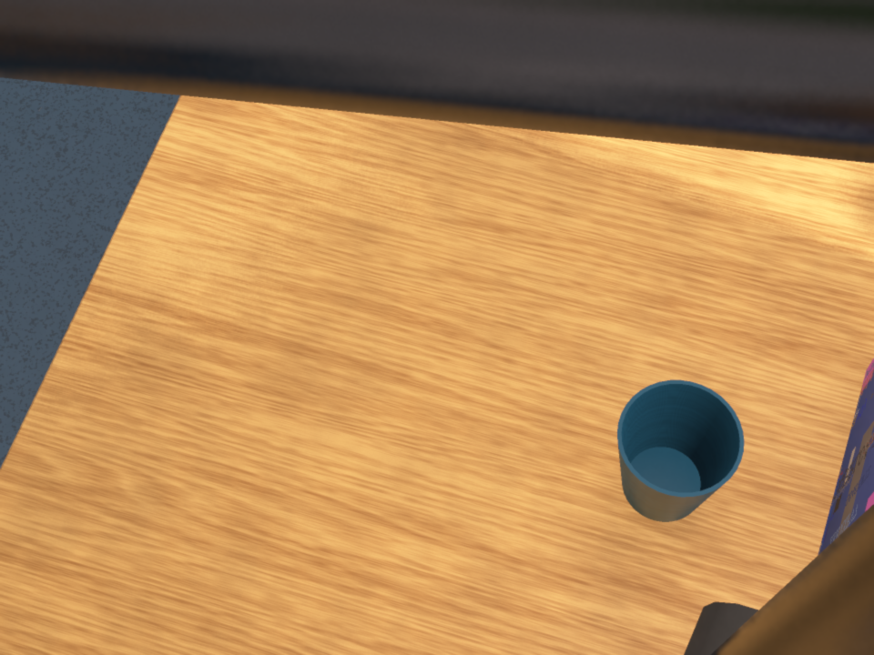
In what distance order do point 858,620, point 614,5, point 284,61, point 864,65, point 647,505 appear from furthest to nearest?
point 647,505, point 858,620, point 284,61, point 614,5, point 864,65

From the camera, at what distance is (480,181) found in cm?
114.3

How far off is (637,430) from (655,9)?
72.5 centimetres

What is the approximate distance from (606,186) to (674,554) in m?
0.32

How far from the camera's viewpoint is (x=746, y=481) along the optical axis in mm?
1019

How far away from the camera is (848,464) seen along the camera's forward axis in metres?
0.99

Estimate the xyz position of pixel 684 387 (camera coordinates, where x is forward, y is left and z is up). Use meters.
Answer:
(0.961, -0.175, -0.043)

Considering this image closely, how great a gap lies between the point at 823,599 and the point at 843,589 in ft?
0.08

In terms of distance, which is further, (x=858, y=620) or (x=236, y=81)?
(x=858, y=620)

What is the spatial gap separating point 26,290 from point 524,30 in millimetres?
1677

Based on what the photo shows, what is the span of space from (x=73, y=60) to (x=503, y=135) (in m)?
0.80

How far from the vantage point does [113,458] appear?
1032 millimetres

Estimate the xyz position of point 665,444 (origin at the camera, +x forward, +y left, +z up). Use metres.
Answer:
(1.025, -0.172, -0.088)

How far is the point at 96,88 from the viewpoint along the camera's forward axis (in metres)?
2.03

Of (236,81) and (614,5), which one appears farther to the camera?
(236,81)

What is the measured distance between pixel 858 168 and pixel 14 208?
1.25 meters

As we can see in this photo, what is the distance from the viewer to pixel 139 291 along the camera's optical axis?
1098mm

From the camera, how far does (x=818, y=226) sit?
1120 mm

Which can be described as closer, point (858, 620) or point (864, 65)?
point (864, 65)

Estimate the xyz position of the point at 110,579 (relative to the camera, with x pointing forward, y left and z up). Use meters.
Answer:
(0.989, 0.237, -0.183)

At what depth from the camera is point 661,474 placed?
40.07 inches

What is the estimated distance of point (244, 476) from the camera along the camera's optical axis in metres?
1.02

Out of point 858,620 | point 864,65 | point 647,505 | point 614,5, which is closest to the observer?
point 864,65
